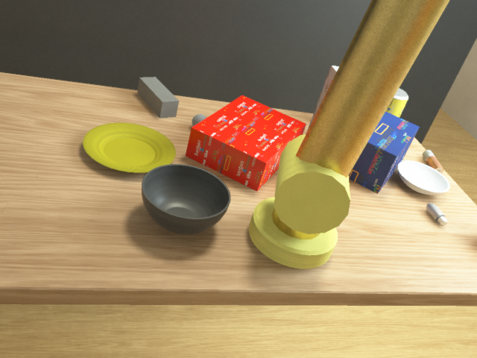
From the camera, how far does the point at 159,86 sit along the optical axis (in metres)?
1.006

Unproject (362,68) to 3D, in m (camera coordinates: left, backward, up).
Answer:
(-0.144, -0.573, 0.127)

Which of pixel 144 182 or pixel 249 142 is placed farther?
pixel 249 142

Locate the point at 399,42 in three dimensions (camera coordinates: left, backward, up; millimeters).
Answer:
(-178, -547, 151)

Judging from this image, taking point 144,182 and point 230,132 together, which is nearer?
point 144,182

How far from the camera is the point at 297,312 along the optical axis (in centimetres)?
185.4

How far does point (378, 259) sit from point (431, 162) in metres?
0.394

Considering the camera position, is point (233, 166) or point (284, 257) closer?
point (284, 257)

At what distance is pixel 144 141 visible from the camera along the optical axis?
0.881 m

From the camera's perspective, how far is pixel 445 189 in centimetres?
97.9

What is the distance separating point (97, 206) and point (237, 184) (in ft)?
0.802

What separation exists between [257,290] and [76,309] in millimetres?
1153

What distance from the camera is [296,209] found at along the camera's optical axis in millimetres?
665

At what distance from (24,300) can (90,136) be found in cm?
33.2

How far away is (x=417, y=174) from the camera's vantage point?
1.029m

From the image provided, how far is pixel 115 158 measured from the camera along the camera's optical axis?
0.818 metres

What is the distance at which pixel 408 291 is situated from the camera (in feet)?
2.394
